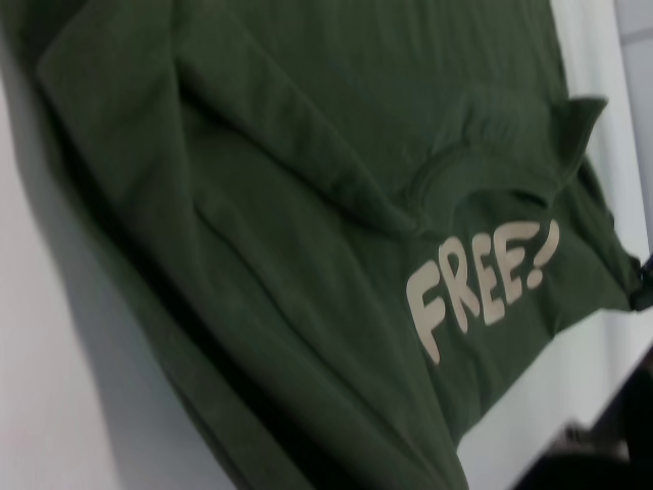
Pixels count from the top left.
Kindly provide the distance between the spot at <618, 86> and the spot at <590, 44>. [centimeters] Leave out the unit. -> 13
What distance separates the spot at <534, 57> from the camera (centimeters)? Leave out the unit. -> 51
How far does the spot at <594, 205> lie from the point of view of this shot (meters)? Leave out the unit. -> 0.62
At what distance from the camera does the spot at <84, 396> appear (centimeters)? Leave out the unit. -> 21
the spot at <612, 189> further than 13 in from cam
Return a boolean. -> true
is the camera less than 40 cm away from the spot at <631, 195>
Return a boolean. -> false
